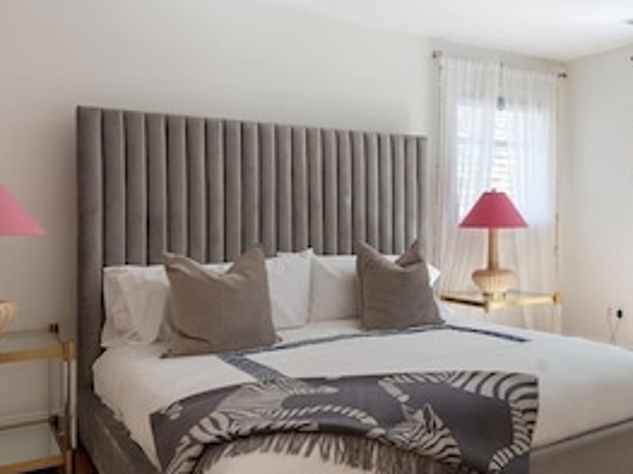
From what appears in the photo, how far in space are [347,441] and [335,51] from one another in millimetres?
3117

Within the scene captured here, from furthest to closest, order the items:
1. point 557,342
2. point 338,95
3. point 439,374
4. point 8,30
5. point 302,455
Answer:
point 338,95 → point 8,30 → point 557,342 → point 439,374 → point 302,455

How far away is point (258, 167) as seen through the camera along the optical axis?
418 centimetres

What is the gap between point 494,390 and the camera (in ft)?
7.79

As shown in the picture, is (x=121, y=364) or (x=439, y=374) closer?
(x=439, y=374)

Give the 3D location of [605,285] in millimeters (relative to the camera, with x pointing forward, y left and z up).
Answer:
(5022, -2252, -384)

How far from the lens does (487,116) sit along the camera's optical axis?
501 centimetres

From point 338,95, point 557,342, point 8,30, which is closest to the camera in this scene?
point 557,342

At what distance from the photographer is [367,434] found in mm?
2128

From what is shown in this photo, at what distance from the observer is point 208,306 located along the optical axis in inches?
127

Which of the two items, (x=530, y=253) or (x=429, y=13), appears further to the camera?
(x=530, y=253)

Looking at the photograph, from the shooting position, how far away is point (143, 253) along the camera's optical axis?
3.93m

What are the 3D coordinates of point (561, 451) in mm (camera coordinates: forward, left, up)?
(2388, -894, -786)

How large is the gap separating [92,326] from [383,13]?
2.47m

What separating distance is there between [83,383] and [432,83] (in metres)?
2.88

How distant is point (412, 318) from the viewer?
3.57 metres

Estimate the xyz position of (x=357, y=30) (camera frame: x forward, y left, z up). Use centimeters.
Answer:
(470, -30, 141)

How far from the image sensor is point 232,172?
410 centimetres

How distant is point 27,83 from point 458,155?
8.63ft

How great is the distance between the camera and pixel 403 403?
2274mm

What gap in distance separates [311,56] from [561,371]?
279 cm

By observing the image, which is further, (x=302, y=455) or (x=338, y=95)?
(x=338, y=95)

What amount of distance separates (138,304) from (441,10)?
2.46m
